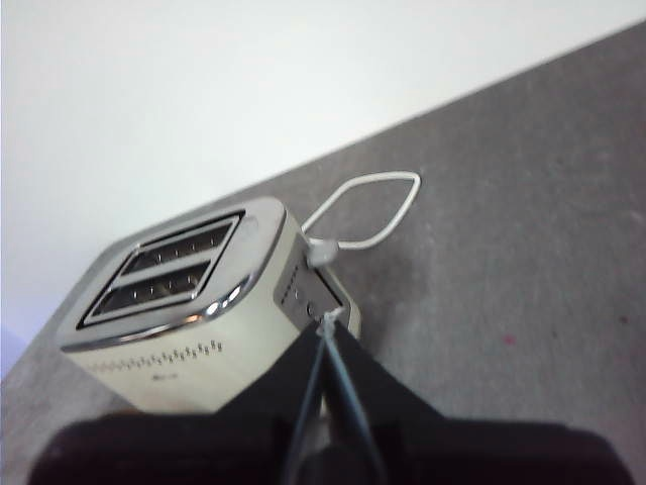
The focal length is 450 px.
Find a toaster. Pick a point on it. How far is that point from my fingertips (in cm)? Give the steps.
Where the fingertips would meet: pixel (334, 350), depth ≈ 12.3 cm
Toaster: pixel (189, 307), depth ≈ 35.2 cm
Forward = object depth − fingertip depth = 35.2 − 12.3 = 22.9 cm
Right of the fingertips ≈ -11.1 cm
Down from the fingertips ≈ 2.2 cm
Distance = √(forward² + right² + down²) = √(22.9² + (-11.1)² + 2.2²) = 25.5 cm
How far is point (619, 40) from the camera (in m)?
0.659
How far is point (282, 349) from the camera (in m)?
0.369
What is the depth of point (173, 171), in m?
0.958
